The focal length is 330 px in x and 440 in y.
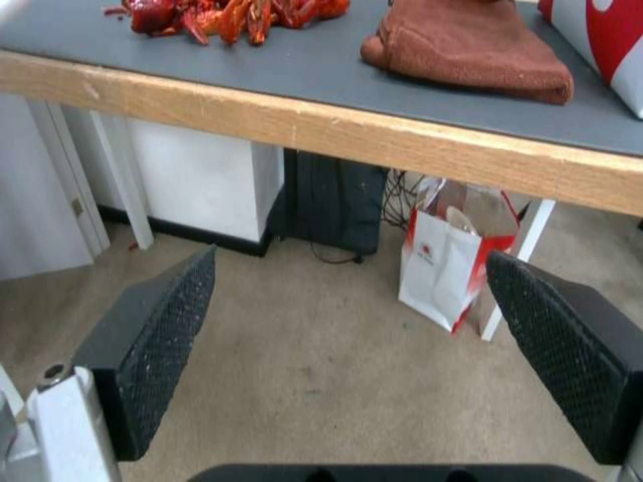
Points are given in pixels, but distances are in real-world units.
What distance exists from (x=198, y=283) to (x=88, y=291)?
125.4 cm

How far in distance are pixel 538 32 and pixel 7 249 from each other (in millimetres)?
1495

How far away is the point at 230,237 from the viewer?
3.939ft

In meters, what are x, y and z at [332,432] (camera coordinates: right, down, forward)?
(0.024, 0.380, 0.863)

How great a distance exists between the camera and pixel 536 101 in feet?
0.740

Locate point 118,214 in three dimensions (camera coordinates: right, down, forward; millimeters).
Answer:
(-807, -85, 1270)

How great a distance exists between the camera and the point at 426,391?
36.47 inches

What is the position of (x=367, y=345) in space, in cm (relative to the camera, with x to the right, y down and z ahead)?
(13.6, 23.8, 100.2)

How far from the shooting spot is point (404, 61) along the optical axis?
23.1 cm

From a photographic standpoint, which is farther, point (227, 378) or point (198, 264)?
point (227, 378)

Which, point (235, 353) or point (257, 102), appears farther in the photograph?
point (235, 353)

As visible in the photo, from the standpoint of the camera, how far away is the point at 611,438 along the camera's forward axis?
0.071 metres

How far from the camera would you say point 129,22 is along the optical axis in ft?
1.021

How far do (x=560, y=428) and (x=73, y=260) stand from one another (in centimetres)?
159.3

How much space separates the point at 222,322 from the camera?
1.047m

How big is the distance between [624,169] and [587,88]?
0.316 feet

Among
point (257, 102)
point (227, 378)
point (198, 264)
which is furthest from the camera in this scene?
point (227, 378)

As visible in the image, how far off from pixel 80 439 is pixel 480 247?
94.1cm

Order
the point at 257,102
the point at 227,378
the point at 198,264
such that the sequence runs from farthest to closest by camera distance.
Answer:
1. the point at 227,378
2. the point at 257,102
3. the point at 198,264

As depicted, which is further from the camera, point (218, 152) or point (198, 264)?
point (218, 152)

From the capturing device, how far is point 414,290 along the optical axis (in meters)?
1.059

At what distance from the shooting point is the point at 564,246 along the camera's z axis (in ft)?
4.064

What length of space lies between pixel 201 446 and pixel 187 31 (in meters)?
0.792
